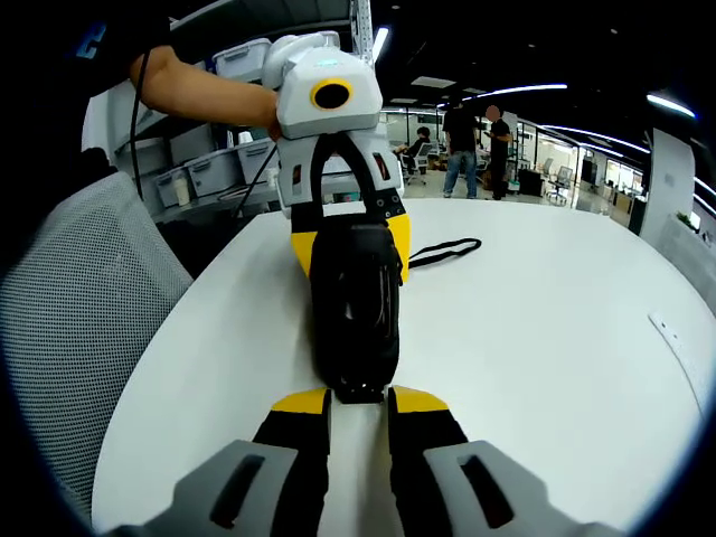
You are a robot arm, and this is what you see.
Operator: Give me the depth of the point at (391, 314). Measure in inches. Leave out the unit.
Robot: 4.3
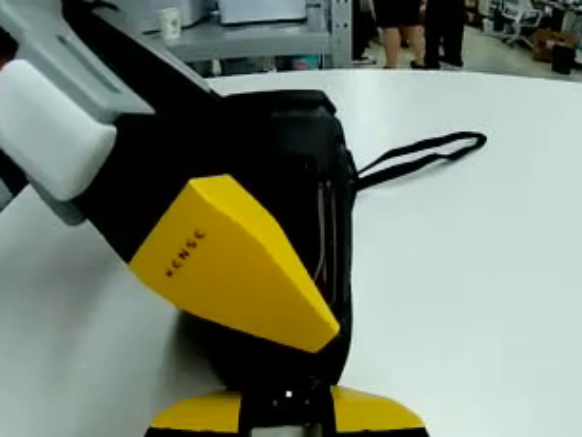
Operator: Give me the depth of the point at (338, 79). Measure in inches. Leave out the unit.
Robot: 17.0
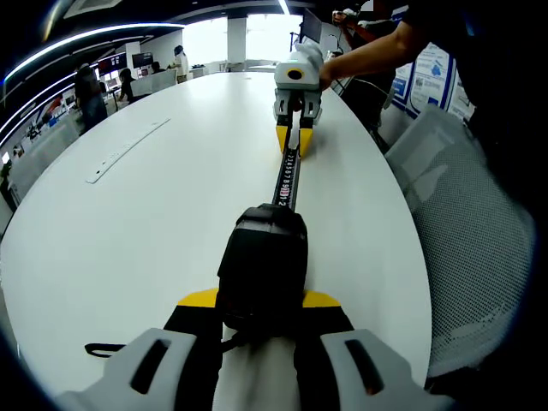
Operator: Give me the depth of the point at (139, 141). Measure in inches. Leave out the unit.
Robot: 13.4
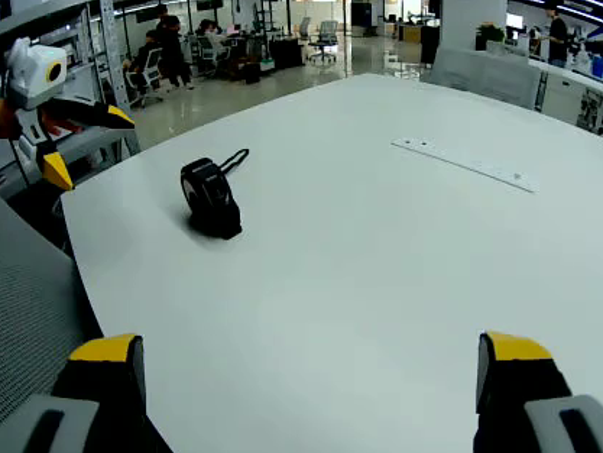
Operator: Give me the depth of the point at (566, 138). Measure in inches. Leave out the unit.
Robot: 23.1
